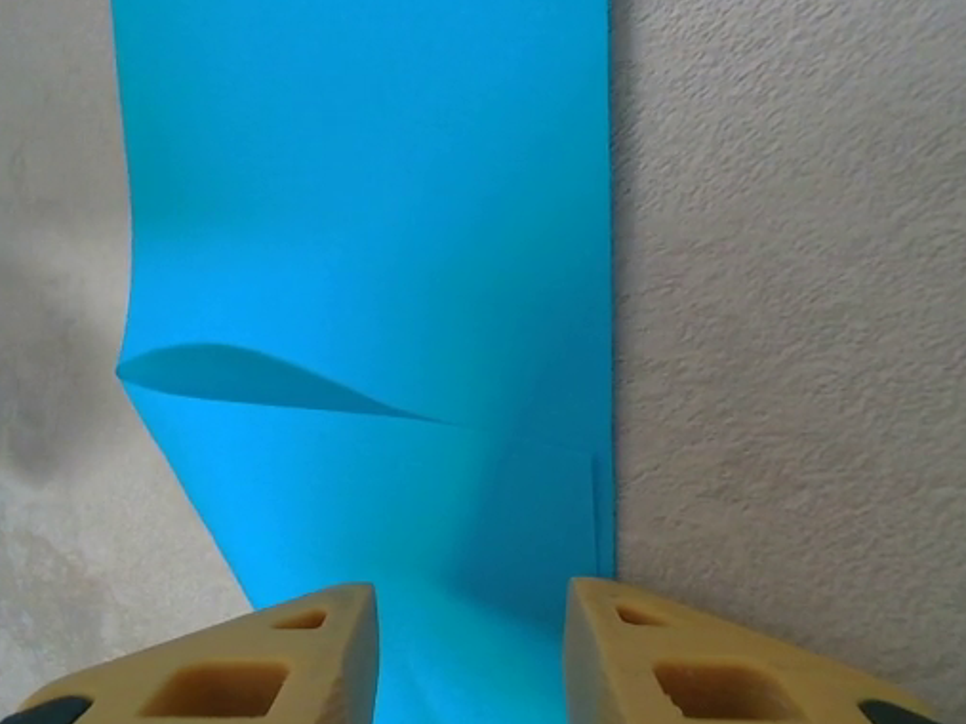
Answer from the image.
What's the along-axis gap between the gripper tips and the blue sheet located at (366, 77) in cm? 3.9 cm
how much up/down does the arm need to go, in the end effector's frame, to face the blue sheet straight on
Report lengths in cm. up: 5.9 cm
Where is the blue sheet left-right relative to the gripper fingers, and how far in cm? left: 1.5 cm
